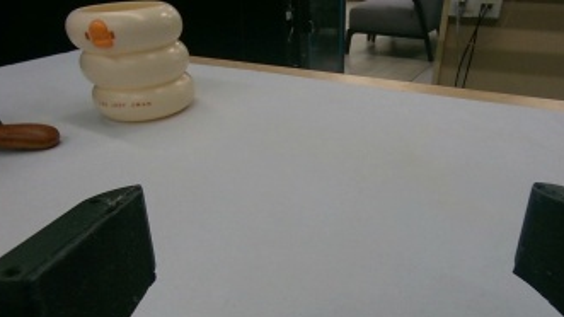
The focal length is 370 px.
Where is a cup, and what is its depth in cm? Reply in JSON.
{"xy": [123, 33], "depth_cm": 31.9}
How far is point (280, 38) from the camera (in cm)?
155.0
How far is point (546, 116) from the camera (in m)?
0.342
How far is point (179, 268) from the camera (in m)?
0.199
